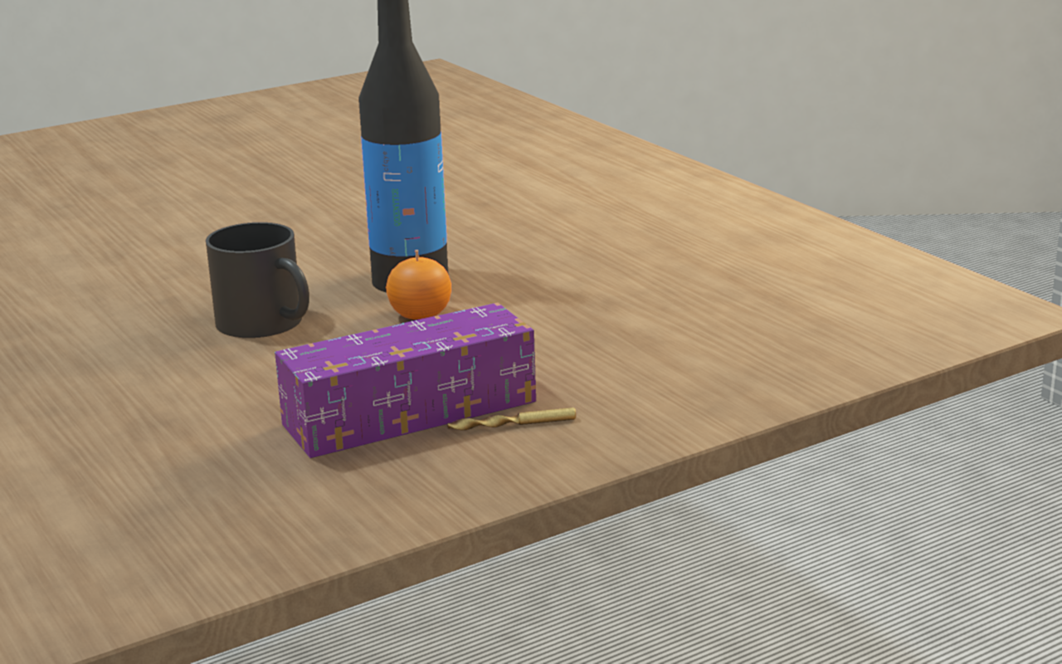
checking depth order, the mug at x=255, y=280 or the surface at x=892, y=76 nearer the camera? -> The mug at x=255, y=280.
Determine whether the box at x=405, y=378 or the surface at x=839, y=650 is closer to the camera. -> The box at x=405, y=378.
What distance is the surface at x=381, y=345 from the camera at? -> ~1.28 metres.
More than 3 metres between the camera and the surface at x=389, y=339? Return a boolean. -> False
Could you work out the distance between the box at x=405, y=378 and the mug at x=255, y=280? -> ~0.25 metres.
